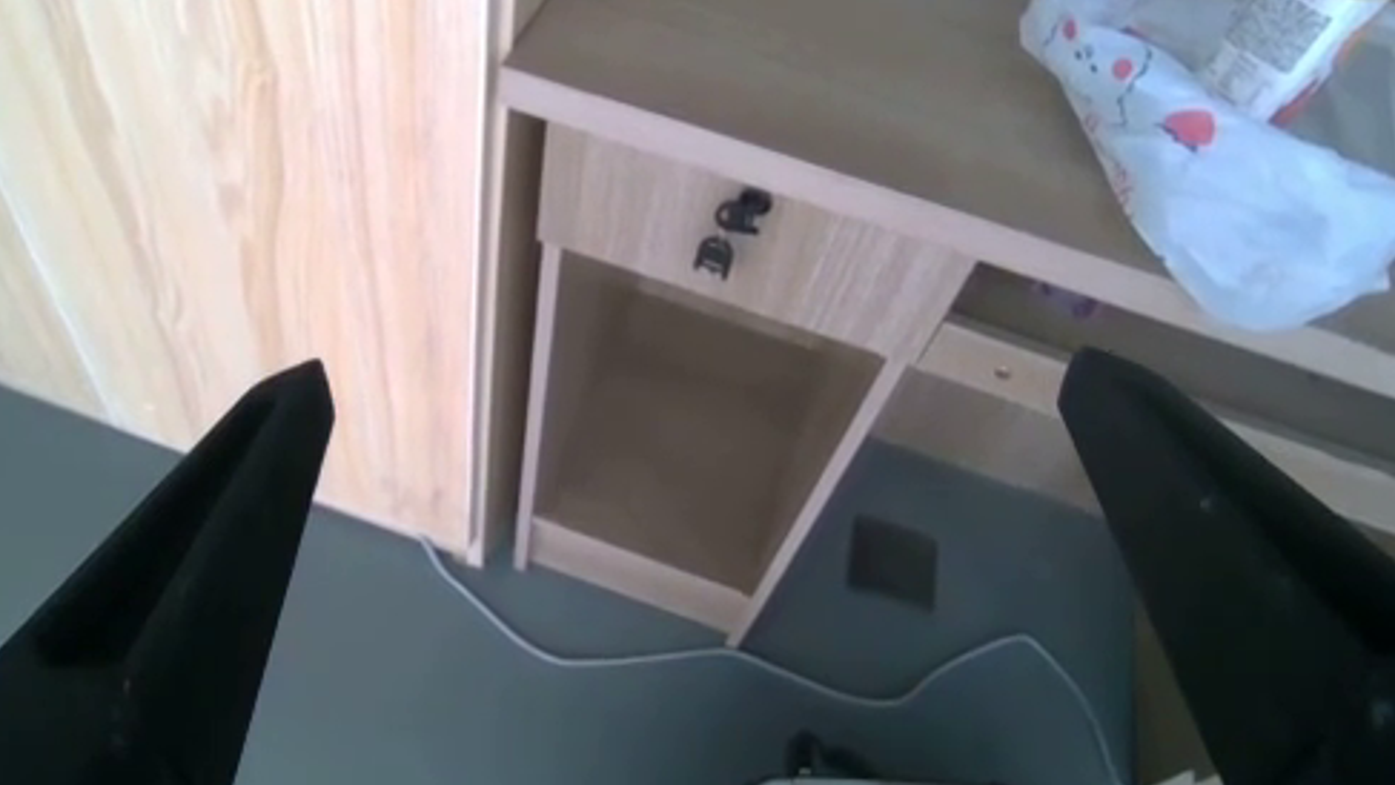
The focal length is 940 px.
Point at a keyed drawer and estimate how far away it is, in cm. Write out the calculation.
Pixel: (817, 276)
Edges: (545, 180), (915, 304)
Apparent span = sqrt((915 - 545)**2 + (304 - 180)**2) = 390 px
True span ~ 26.1 cm
Distance from the camera = focal length * true span / apparent span = 940 * 26.1 / 390 = 62.9 cm
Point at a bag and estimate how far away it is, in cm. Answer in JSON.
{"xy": [1276, 213], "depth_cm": 49.2}
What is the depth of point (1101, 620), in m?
1.144
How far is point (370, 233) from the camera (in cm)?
70.2
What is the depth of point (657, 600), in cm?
107.0
